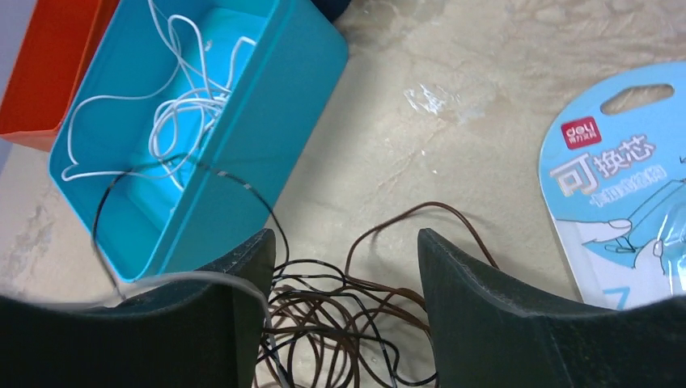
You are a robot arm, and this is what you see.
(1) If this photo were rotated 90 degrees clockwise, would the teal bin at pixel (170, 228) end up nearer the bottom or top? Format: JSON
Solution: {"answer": "top"}
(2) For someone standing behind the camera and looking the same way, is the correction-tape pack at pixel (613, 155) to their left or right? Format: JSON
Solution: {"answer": "right"}
